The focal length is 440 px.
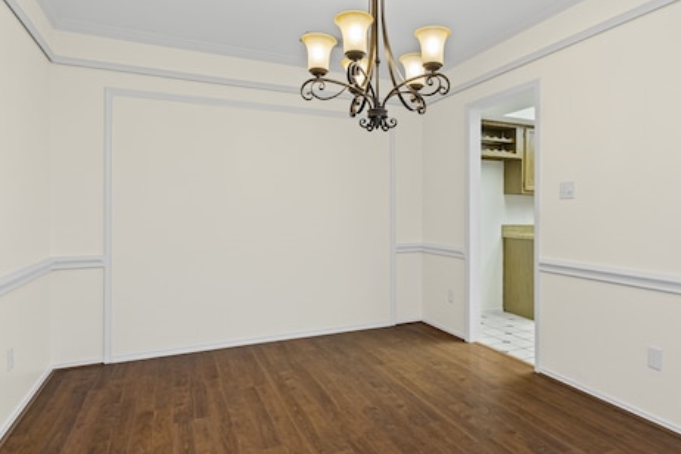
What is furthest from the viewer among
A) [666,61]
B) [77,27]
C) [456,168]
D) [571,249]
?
[456,168]

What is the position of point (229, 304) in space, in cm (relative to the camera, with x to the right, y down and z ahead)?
(-96, 68, 408)

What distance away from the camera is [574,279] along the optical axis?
2.89m

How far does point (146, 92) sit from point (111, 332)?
6.37ft

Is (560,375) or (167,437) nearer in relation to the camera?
(167,437)

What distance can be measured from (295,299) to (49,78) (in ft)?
8.53

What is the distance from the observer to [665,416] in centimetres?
227

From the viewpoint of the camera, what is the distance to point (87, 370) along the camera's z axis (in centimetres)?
362

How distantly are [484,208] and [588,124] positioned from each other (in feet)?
8.72

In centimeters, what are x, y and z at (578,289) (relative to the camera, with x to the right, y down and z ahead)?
(162, 43, 285)

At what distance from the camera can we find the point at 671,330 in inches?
88.4

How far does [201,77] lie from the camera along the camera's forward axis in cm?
392

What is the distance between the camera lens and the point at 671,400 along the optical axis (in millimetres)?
2241

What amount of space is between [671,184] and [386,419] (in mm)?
2067

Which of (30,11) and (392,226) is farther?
(392,226)

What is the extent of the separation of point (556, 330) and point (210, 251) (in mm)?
2878

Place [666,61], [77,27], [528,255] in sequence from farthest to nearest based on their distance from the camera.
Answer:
[528,255], [77,27], [666,61]

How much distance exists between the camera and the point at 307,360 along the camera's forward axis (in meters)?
3.66

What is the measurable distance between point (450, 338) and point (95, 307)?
3.00 meters

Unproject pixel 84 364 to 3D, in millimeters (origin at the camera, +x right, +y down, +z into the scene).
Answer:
(-1945, 1059, 3723)

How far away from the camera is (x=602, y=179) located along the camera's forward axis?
265cm

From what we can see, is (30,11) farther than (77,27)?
No

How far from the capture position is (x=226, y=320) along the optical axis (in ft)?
13.4
